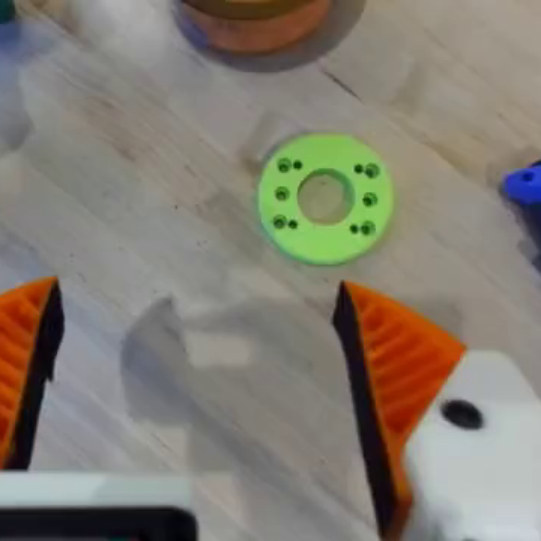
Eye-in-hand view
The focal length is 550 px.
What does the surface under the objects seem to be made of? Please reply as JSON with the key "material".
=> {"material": "wood"}
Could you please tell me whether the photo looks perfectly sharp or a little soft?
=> A little soft
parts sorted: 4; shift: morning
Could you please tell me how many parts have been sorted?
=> 4 parts
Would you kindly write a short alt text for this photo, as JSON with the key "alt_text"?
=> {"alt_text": "A lime-green ring with small holes lies on a pale tabletop, beyond a gripper's orange fingers."}
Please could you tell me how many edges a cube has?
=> 12 edges
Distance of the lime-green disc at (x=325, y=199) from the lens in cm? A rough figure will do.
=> 38
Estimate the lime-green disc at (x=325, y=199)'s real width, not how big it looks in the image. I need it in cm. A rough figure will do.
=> 9
